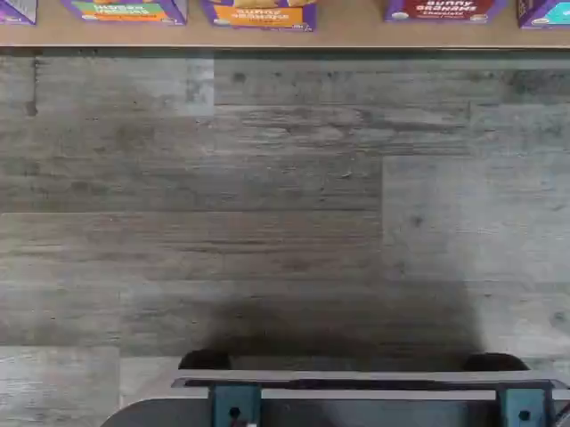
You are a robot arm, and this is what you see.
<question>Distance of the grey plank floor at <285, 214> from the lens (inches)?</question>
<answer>31.2 inches.</answer>
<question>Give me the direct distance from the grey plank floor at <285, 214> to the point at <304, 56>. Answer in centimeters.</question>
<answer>23.4 centimeters.</answer>
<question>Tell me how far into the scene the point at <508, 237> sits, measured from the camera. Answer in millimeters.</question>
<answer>784 millimeters.</answer>
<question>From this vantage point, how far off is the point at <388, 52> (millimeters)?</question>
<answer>786 millimeters.</answer>
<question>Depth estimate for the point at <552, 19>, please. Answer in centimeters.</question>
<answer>67.6 centimeters.</answer>
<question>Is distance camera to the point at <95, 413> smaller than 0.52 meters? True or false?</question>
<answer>False.</answer>
